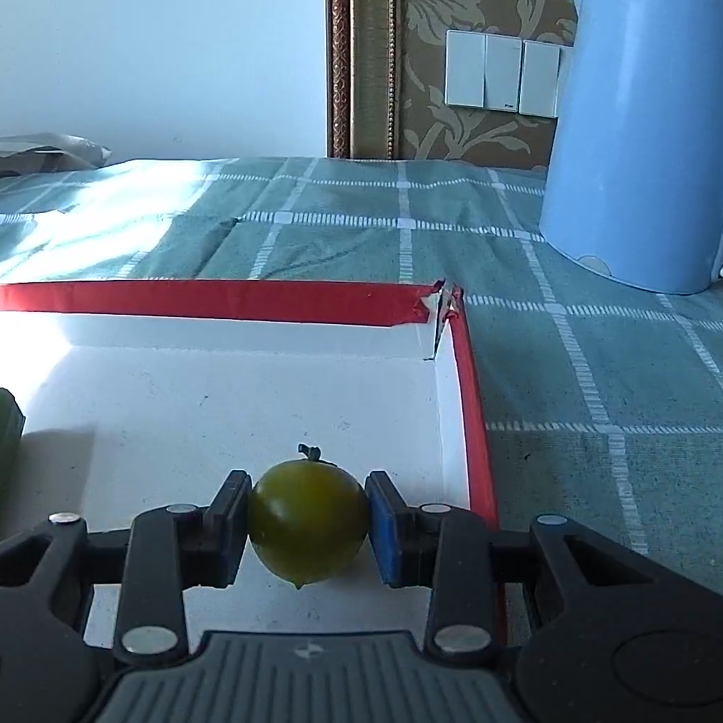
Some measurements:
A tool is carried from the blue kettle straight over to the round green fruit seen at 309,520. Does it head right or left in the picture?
Left.
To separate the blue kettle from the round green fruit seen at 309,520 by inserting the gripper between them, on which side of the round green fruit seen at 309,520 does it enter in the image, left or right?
Right.
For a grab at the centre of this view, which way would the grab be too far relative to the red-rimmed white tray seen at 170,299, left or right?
Right.
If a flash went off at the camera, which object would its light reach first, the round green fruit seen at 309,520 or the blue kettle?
The round green fruit.
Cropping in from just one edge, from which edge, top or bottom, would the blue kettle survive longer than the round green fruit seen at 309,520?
Bottom.
